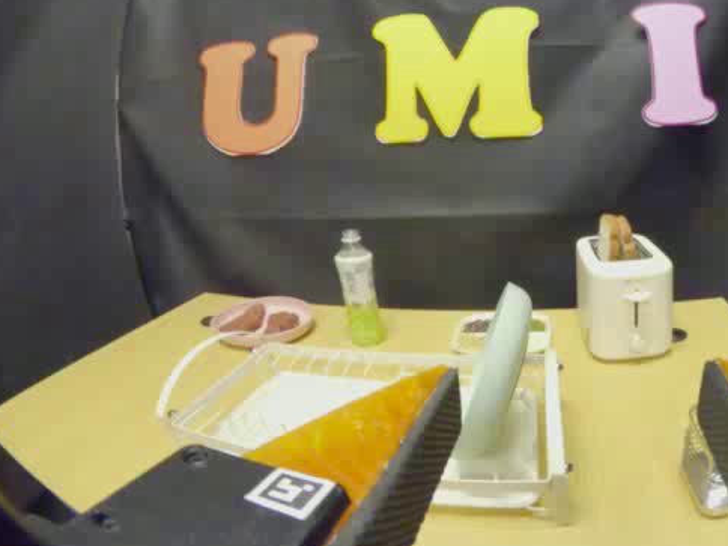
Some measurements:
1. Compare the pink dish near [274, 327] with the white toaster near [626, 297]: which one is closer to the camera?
white toaster
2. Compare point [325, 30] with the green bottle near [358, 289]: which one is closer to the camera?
green bottle near [358, 289]
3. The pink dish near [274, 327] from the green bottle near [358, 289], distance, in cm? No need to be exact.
20
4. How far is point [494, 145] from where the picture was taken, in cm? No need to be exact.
93
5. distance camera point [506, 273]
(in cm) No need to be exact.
99
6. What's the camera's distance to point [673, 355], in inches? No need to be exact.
24
